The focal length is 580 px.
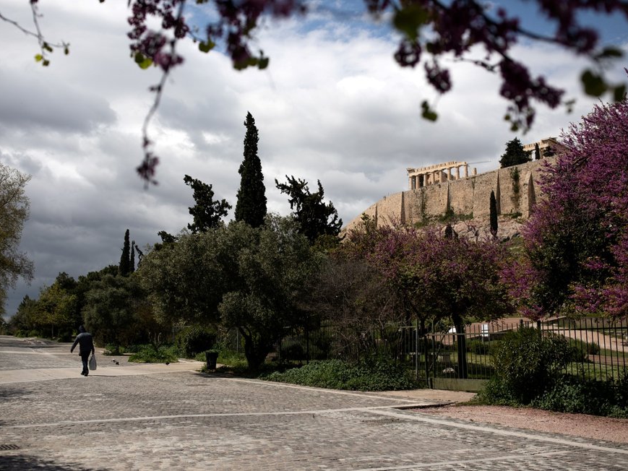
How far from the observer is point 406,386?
659 inches

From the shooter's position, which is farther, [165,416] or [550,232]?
[550,232]

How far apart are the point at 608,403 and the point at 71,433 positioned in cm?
1024

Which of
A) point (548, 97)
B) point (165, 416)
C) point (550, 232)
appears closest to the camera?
point (548, 97)

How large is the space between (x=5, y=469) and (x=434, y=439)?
6.05 m

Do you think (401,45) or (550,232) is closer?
(401,45)

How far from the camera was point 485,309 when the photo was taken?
67.9 ft

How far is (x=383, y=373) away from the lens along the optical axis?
56.4 ft

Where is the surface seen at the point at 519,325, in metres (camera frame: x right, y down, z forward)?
(4.98, 2.19, 14.08)

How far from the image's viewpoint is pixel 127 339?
41.7m

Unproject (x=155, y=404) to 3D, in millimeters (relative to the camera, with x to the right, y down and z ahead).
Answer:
(-3469, 3682, 12513)

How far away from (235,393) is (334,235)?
21.7 meters

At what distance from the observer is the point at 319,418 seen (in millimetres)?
11019

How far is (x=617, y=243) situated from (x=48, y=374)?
58.2 ft

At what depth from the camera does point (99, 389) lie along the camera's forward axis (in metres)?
15.2

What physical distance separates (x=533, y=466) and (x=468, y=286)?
1271cm

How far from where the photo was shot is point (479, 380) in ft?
50.6

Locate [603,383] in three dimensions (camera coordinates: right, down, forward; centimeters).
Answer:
(615, 314, 1233)

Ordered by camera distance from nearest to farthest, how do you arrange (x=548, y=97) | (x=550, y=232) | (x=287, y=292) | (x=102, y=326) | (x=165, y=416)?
(x=548, y=97)
(x=165, y=416)
(x=550, y=232)
(x=287, y=292)
(x=102, y=326)

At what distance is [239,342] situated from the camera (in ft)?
92.5

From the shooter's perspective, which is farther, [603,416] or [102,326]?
[102,326]

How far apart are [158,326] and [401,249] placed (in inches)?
881

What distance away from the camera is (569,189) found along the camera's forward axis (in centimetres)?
1345
